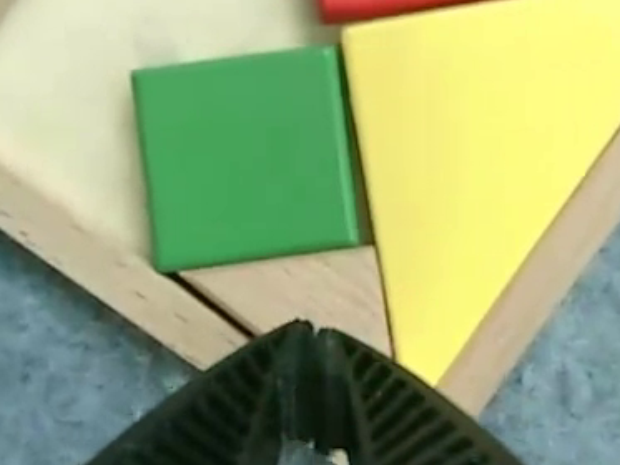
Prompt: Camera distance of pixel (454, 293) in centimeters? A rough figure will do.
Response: 13

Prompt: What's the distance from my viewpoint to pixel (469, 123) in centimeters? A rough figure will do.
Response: 13

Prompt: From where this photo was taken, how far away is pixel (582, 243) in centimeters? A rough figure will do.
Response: 13

